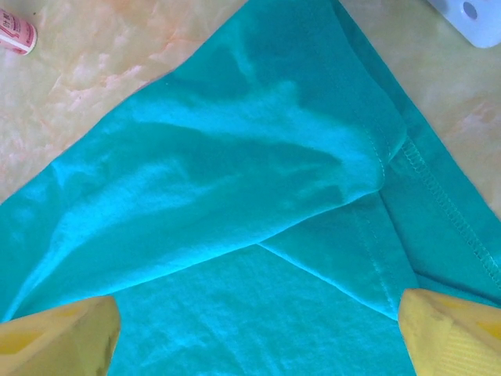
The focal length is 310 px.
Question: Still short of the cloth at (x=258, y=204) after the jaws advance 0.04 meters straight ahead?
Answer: yes

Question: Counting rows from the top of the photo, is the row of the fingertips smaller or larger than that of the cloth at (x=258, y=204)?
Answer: larger

